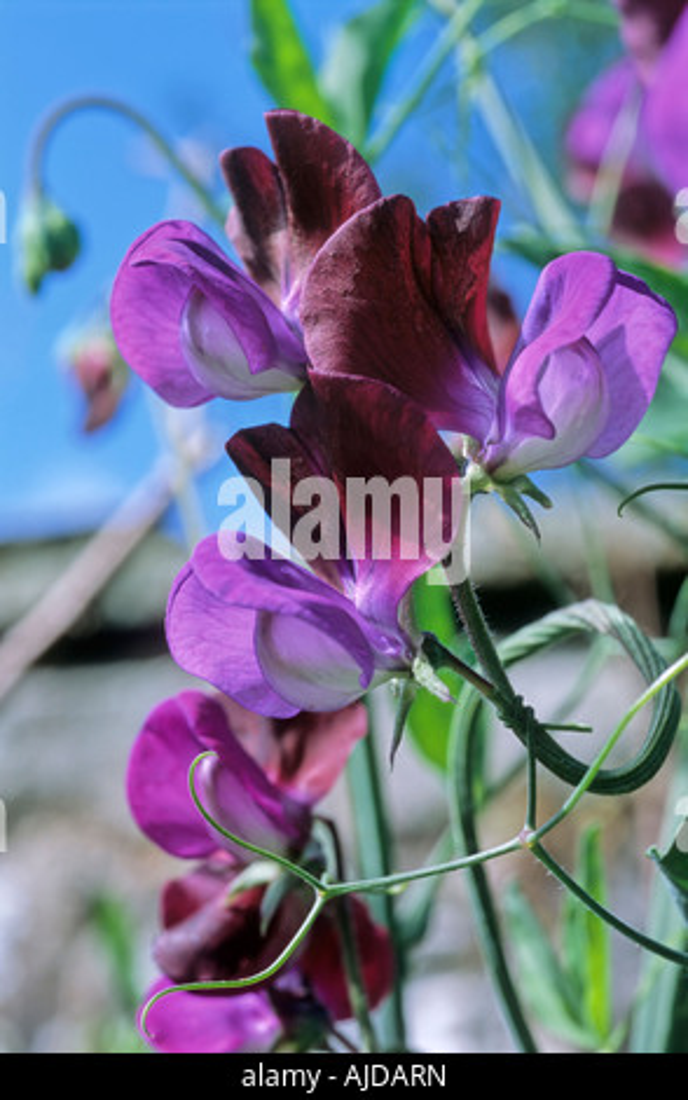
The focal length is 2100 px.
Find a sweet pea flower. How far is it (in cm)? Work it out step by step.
Pixel: (448, 338)
Endpoints: (312, 267), (649, 399)
Size in pixels = √((649 - 312)² + (399 - 267)²) = 362 px
Physical size ≈ 3.7 cm
Distance from the camera = focal length × physical size / size in pixels = 2100 × 3.7 / 362 = 21.5 cm
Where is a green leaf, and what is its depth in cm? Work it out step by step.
Pixel: (590, 939)
Endpoints: (586, 829), (600, 1040)
Size in pixels = √((600 - 586)² + (1040 - 829)²) = 211 px
Physical size ≈ 3.2 cm
Distance from the camera = focal length × physical size / size in pixels = 2100 × 3.2 / 211 = 31.8 cm
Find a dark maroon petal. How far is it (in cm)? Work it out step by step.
Pixel: (387, 487)
Endpoints: (366, 380), (396, 626)
Size in pixels = √((396 - 366)² + (626 - 380)²) = 248 px
Physical size ≈ 2.5 cm
Distance from the camera = focal length × physical size / size in pixels = 2100 × 2.5 / 248 = 21.2 cm
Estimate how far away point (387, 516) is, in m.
0.218
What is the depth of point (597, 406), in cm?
21.5
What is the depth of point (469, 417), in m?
0.221
